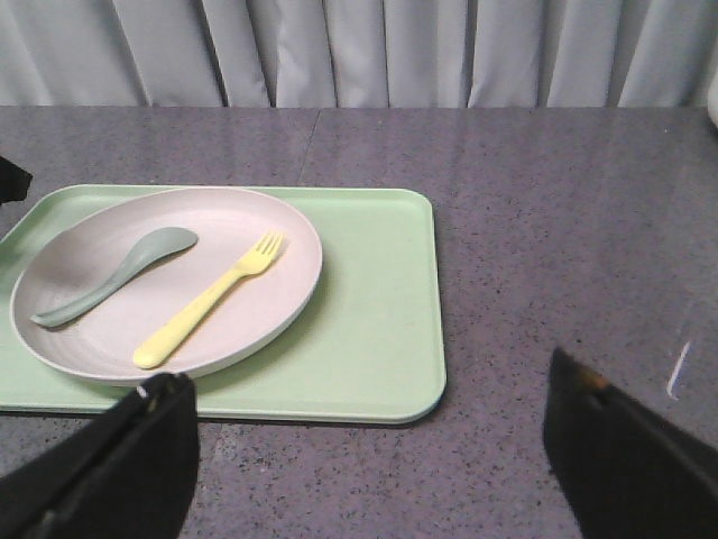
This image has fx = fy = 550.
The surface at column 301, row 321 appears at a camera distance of 0.412 metres.
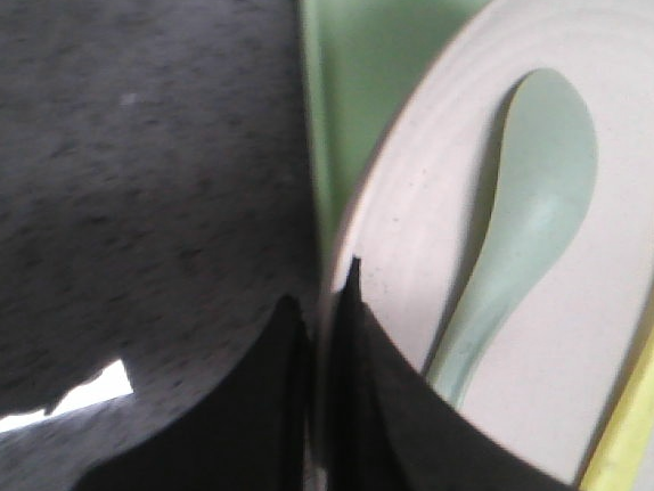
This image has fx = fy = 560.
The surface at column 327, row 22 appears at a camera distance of 0.226 metres.
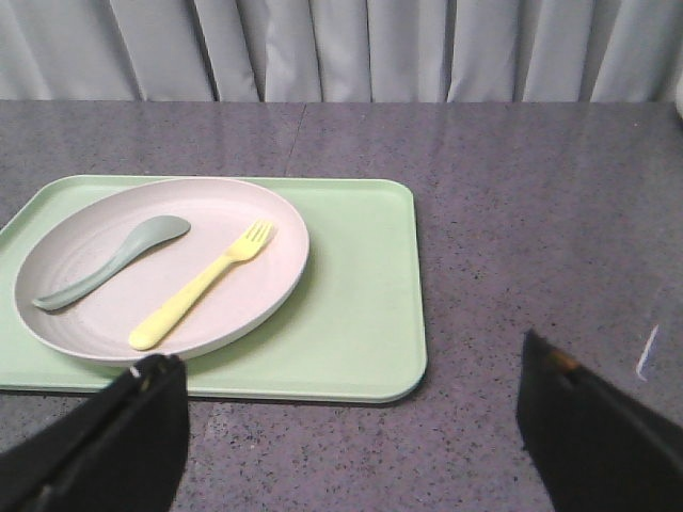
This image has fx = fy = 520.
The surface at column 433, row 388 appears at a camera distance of 0.349 metres.
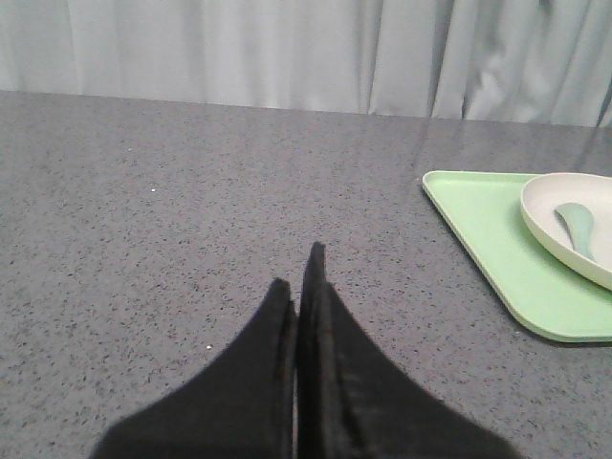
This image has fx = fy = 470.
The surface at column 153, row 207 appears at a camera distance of 0.461 metres.
